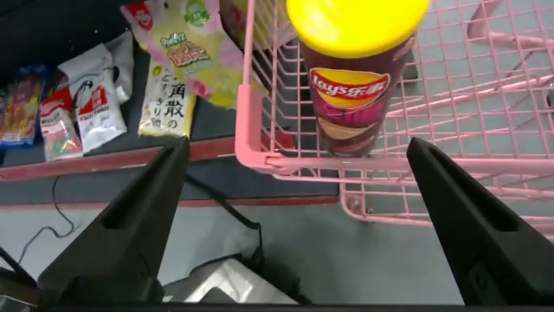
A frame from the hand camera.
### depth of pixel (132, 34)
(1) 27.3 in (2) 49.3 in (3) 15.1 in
1

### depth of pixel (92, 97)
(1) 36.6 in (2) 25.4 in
2

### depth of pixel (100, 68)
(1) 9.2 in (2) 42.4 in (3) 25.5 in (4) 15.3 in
3

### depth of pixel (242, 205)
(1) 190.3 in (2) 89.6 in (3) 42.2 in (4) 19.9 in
3

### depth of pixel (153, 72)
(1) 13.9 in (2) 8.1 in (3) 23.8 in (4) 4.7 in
3

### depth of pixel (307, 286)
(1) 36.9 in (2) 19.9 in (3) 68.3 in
1

